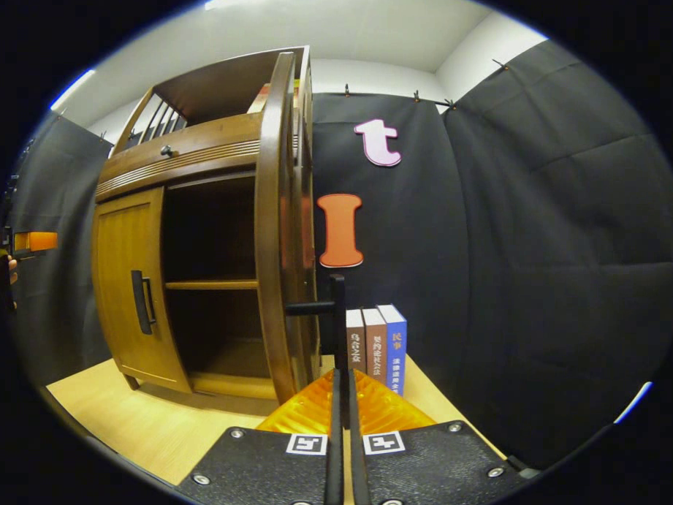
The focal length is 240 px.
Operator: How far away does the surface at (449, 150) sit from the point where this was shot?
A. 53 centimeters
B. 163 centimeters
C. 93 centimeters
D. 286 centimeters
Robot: C. 93 centimeters
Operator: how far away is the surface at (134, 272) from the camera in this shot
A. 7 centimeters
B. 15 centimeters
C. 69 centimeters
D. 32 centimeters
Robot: D. 32 centimeters
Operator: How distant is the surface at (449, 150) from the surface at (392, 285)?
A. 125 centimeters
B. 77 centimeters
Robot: B. 77 centimeters
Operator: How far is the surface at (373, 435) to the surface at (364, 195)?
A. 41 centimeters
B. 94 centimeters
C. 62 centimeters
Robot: B. 94 centimeters
